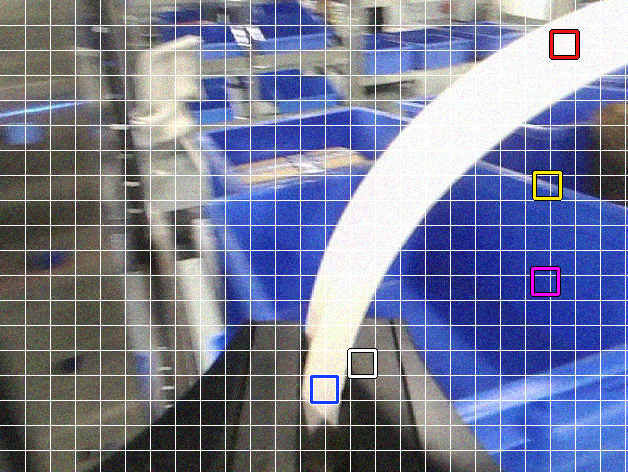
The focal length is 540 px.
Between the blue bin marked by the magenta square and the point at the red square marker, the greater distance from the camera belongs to the blue bin marked by the magenta square.
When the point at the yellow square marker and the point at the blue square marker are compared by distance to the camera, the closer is the point at the blue square marker.
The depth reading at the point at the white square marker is 9.9 centimeters.
